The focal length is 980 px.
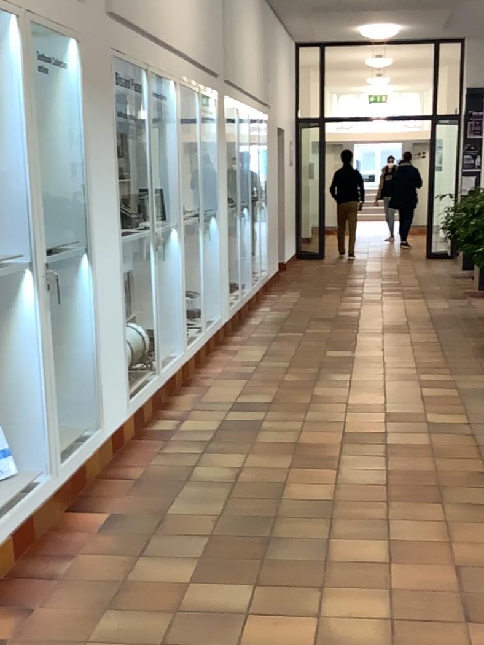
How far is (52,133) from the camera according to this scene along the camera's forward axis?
188 inches

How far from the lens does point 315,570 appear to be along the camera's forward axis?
3719mm

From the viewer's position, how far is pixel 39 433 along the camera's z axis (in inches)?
177

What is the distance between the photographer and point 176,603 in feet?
11.4

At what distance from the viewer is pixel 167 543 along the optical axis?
4.05 m

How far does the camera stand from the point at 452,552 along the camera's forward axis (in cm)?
385

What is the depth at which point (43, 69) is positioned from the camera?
15.4ft

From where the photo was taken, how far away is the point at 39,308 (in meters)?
4.52

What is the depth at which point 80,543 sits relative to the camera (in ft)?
13.3
